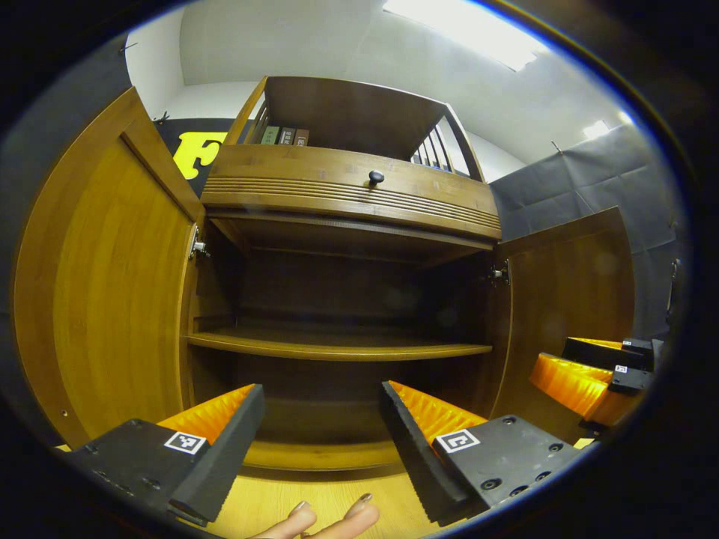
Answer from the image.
Do you think the spot at (492, 224) or the wooden shoe cabinet at (352, 202) is closer to the camera? Answer: wooden shoe cabinet at (352, 202)
Tell me the distance from the viewpoint to the dark knob at (375, 177). (Unit: cm) Digits only. Answer: 36.9
Which is the far one, the spot at (192, 125) or the spot at (191, 274)? Answer: spot at (192, 125)
